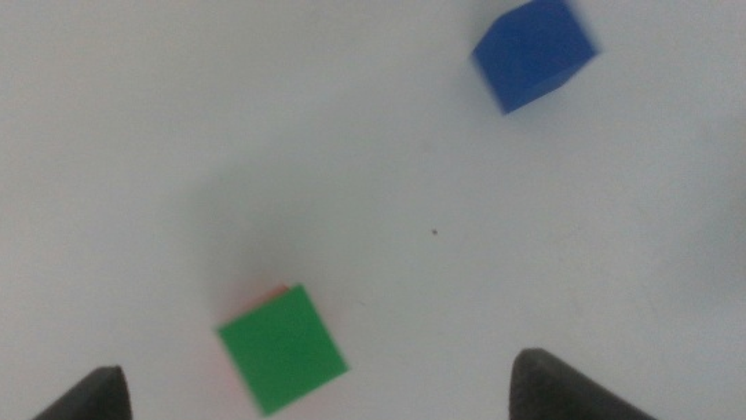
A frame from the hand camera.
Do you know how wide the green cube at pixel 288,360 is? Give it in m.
The green cube at pixel 288,360: about 0.044 meters.
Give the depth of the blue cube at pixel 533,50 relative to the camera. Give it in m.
0.408 meters, roughly.
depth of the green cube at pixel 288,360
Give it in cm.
That's 29.4 centimeters.
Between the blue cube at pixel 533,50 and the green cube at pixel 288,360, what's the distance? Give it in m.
Straight line: 0.265 meters.
